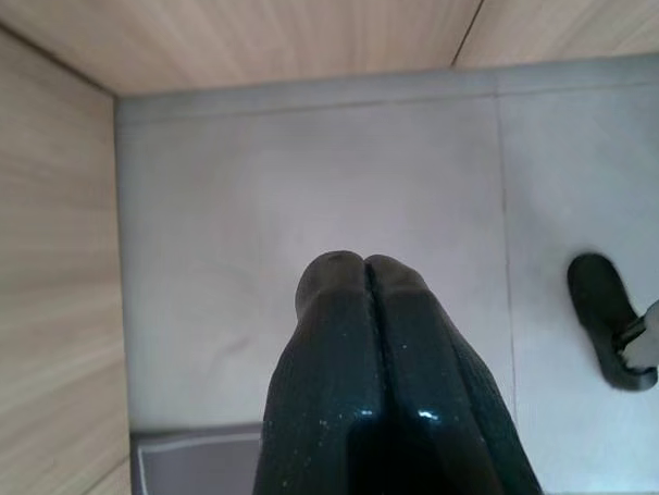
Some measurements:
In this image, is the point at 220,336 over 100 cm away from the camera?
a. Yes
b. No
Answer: b. No
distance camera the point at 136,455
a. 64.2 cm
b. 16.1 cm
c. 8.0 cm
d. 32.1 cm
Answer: a. 64.2 cm
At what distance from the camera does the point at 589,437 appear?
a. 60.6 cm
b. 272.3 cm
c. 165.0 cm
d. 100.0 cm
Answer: a. 60.6 cm
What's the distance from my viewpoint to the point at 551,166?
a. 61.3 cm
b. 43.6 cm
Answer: a. 61.3 cm
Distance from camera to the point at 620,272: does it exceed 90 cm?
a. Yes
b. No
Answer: b. No
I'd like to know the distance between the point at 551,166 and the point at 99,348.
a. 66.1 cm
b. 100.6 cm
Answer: a. 66.1 cm
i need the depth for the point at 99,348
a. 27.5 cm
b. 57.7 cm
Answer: b. 57.7 cm
